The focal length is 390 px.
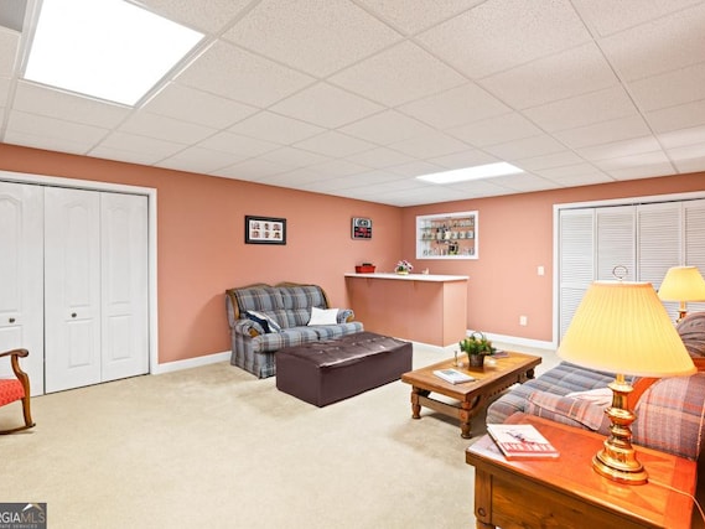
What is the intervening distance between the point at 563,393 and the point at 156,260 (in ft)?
14.0

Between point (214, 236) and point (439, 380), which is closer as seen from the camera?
point (439, 380)

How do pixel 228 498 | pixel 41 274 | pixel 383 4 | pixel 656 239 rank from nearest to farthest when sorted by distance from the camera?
pixel 383 4
pixel 228 498
pixel 41 274
pixel 656 239

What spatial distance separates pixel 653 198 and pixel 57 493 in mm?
6347

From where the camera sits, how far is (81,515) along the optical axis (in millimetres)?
2052

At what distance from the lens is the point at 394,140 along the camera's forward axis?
345cm

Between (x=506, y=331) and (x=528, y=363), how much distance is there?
285 centimetres

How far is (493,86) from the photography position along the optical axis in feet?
7.70

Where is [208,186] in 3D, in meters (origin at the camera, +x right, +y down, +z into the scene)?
(-1.81, -0.99, 5.00)

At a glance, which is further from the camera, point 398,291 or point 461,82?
point 398,291

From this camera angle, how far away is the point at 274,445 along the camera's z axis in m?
2.78

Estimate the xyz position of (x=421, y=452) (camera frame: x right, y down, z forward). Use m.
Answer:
(0.47, 1.28, 2.64)

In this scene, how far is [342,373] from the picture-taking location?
3.61m

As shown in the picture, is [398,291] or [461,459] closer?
[461,459]

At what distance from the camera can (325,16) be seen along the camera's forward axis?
1707 millimetres

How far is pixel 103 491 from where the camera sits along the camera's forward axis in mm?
2271

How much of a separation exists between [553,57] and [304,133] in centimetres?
193

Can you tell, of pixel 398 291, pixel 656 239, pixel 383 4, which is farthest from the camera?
pixel 398 291

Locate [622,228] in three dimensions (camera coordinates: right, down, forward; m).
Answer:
(3.56, -0.47, 5.04)

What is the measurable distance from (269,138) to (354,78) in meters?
1.37

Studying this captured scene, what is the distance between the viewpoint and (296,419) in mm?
3217

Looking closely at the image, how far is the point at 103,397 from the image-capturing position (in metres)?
3.81

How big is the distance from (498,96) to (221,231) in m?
3.77
